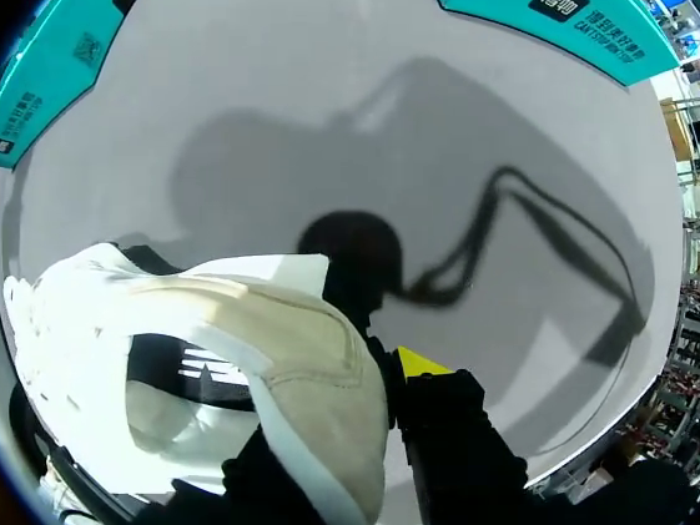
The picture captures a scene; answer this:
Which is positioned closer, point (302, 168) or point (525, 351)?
point (302, 168)

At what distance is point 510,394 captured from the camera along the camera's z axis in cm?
19.5

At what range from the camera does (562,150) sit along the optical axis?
0.568ft

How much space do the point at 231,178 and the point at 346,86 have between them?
106 millimetres

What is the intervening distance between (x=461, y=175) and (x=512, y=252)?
7.4 cm

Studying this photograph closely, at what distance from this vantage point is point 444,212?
175mm

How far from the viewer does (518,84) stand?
165mm

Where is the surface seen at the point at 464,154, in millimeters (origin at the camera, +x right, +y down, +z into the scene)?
(84, -81, 171)

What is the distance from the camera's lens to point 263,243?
0.172 metres

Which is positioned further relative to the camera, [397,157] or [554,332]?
[554,332]

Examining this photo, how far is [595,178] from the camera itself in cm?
17.7

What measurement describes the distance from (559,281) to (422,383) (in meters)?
0.196

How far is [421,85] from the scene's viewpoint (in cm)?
16.4

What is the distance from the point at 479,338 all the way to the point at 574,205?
159mm

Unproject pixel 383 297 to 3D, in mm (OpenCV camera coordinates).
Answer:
(23, 24, 179)

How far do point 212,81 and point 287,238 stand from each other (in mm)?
149

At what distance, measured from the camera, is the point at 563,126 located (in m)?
0.171

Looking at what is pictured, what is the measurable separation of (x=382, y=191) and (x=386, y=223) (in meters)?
0.022

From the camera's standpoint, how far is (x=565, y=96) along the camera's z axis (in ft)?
0.548

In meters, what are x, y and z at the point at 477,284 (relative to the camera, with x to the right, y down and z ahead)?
(0.095, 0.017, 0.181)
